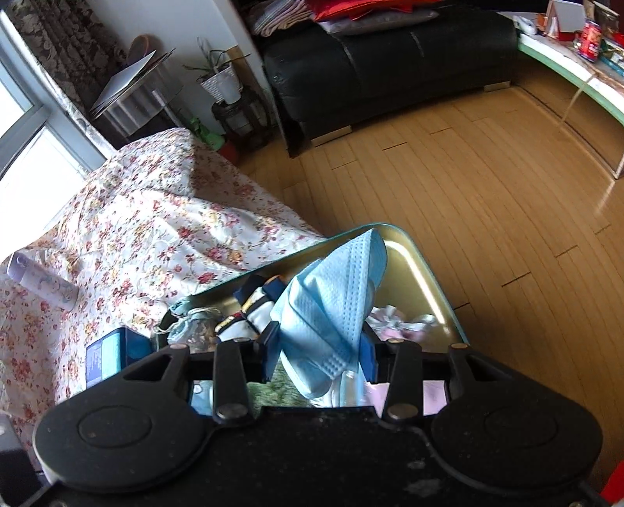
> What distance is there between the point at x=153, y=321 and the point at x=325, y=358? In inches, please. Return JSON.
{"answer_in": 13.3}
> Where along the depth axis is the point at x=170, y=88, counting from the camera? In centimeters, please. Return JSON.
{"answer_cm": 80.5}
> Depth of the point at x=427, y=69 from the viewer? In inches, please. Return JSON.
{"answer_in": 32.6}
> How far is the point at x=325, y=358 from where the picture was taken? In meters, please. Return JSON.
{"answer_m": 0.117}
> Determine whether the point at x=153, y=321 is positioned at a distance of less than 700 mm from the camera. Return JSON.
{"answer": true}
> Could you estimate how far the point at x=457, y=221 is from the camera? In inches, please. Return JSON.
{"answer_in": 28.8}
